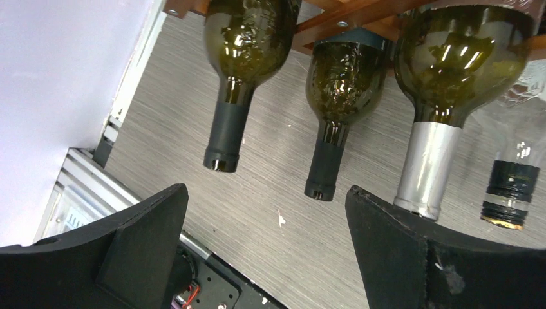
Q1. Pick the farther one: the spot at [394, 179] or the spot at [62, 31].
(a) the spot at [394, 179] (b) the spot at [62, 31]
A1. b

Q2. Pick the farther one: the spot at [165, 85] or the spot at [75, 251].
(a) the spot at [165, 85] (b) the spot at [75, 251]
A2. a

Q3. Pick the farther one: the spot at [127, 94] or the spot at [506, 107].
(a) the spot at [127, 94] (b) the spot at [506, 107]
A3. a

